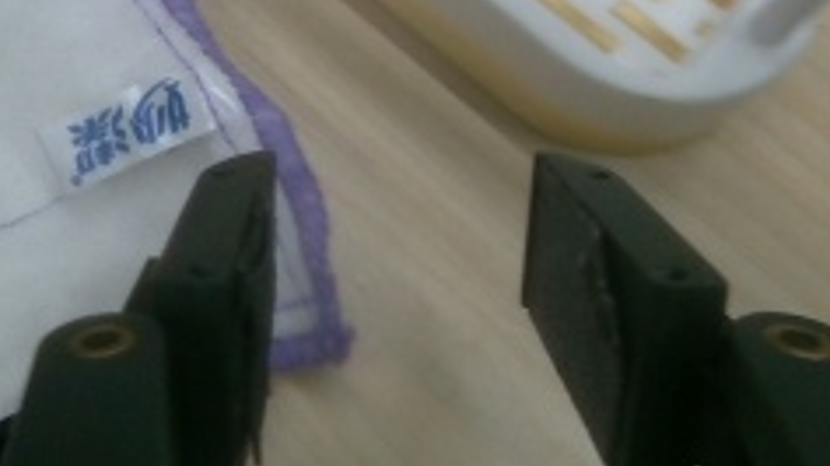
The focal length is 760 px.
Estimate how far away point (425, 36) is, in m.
0.163
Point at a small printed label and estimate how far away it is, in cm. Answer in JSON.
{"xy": [155, 117], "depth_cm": 13.4}
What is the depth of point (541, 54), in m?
0.140
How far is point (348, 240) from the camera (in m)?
0.148
